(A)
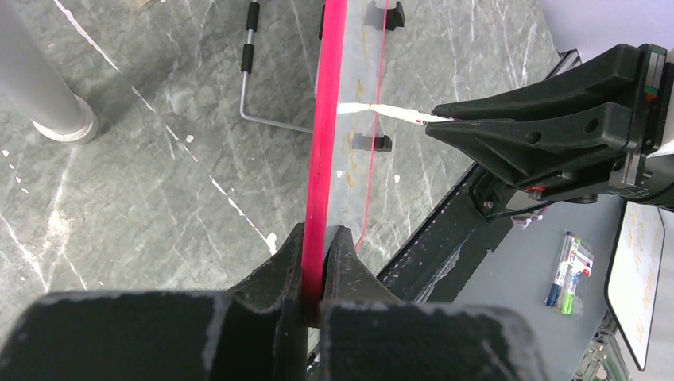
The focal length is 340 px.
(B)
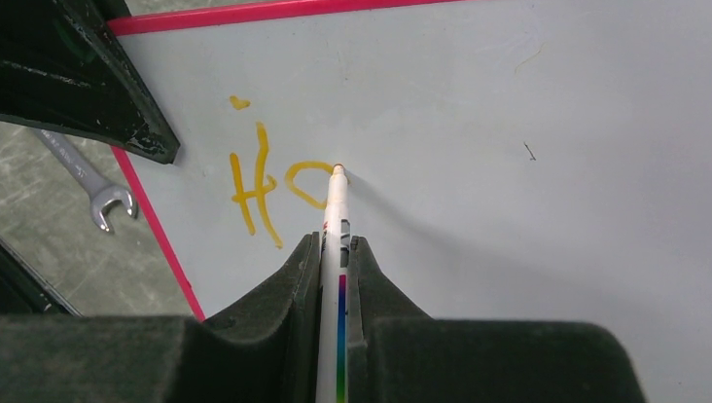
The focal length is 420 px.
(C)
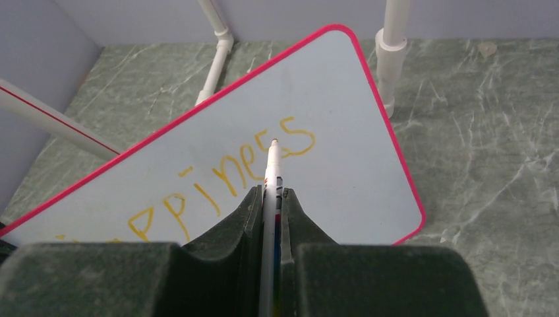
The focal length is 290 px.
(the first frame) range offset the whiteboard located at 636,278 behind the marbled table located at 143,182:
0.44 meters
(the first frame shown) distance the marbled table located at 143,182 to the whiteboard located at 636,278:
0.94 meters
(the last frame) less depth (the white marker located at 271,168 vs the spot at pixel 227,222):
The spot at pixel 227,222
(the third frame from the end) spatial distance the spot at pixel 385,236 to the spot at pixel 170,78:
0.29 meters
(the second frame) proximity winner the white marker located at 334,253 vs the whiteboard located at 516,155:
The white marker
